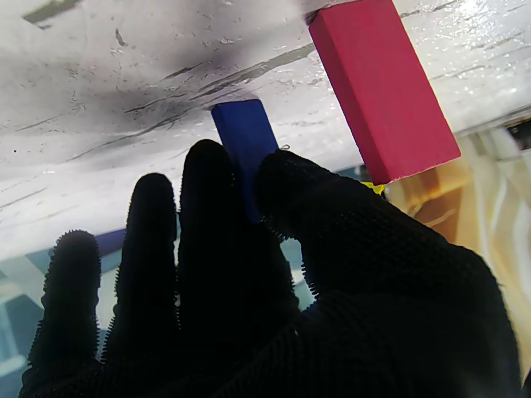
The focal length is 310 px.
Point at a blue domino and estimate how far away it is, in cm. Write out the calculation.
Pixel: (243, 129)
Endpoints: (233, 164), (279, 147)
Apparent span = √((279 − 233)² + (164 − 147)²) = 49 px
Actual span ≈ 1.7 cm
Distance from the camera = focal length × actual span ÷ apparent span = 310 × 1.7 ÷ 49 = 10.8 cm
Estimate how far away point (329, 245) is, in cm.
6.7
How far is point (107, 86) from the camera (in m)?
0.073
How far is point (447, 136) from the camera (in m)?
0.070
